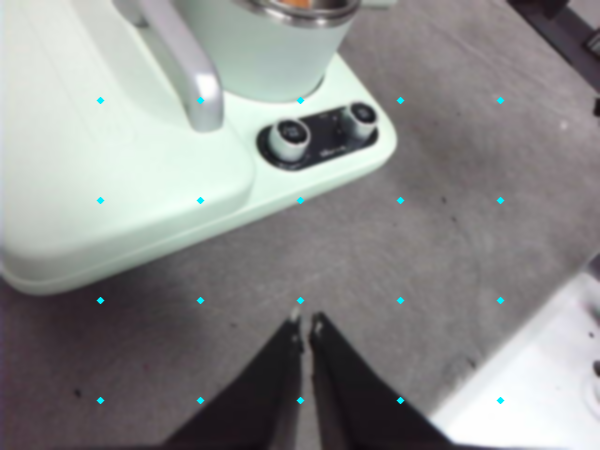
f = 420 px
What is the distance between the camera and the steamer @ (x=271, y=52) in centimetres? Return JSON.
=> {"estimate_cm": 34.1}
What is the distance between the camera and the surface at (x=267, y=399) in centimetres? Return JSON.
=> {"estimate_cm": 7.8}
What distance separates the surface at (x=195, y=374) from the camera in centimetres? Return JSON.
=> {"estimate_cm": 30.7}
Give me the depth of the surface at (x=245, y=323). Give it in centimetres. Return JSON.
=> {"estimate_cm": 33.8}
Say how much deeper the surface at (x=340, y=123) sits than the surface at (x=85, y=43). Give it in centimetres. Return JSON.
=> {"estimate_cm": 9.1}
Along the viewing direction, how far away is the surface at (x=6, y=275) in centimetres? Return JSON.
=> {"estimate_cm": 24.9}
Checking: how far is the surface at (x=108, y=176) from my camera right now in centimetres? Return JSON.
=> {"estimate_cm": 26.5}
